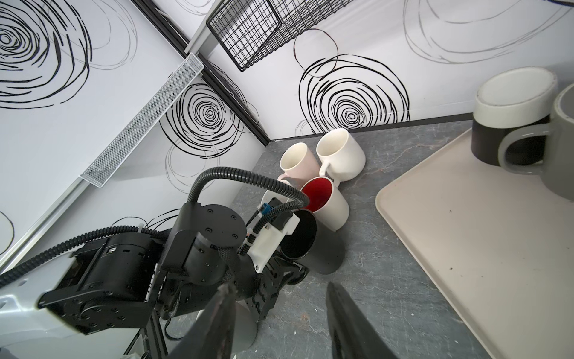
- If the gripper's shell got scuffed by the white mug at (339, 151), which side, left or right in the camera's view, would the scuff most likely be on?
= right
- Rejecting the object shown lower in the frame, which of the white mug at (339, 151) or the black mug at (314, 246) would be chosen?
= the white mug
- Would shoving the beige tray at (483, 226) leftward bring it closer to the middle of the picture?
= yes
- Is the part of the beige tray at (483, 226) lost if only the right half of the frame is kept?
= no
